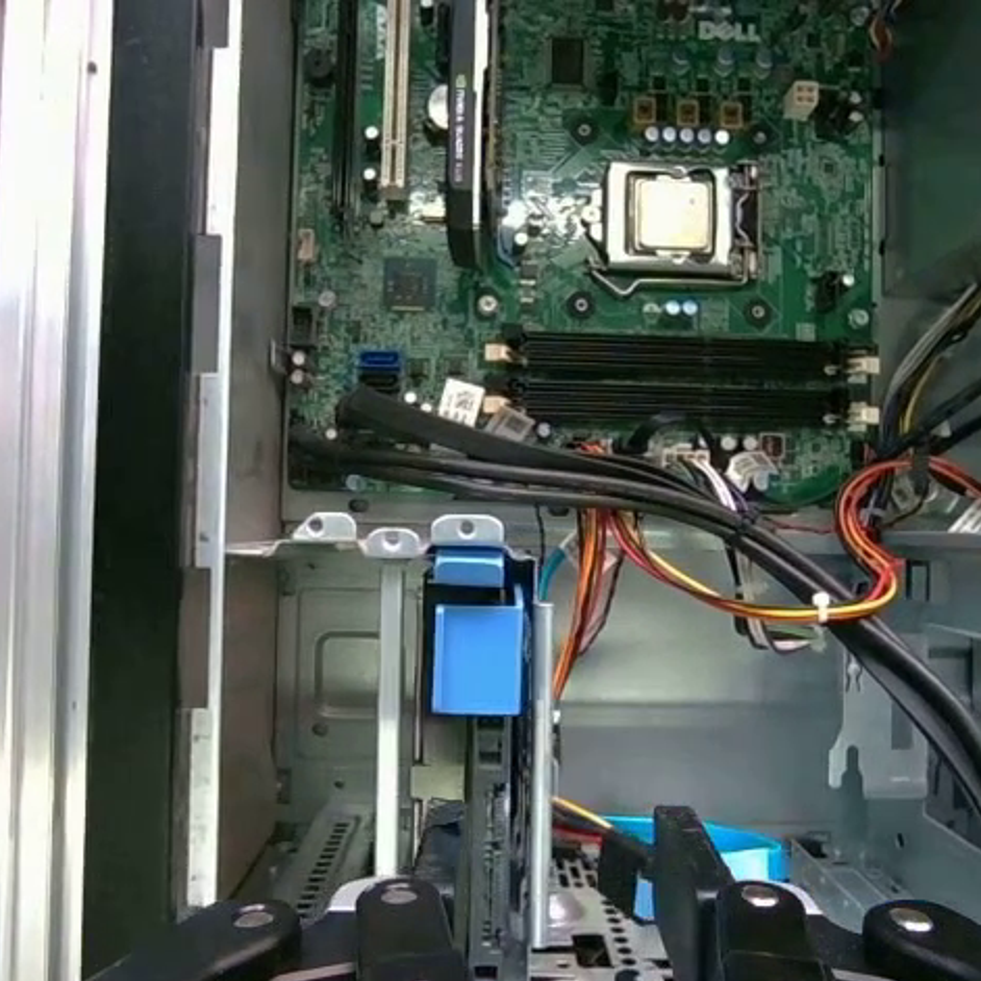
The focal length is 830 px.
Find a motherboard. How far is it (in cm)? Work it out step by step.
Pixel: (582, 217)
Opposite edges: (292, 239), (873, 250)
Size in the image = √((873 − 292)² + (250 − 239)²) = 581 px
Actual size ≈ 24.6 cm
Distance from the camera = focal length × actual size ÷ size in the image = 830 × 24.6 ÷ 581 = 35.1 cm
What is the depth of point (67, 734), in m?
0.345
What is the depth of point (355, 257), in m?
0.340
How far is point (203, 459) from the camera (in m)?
0.187
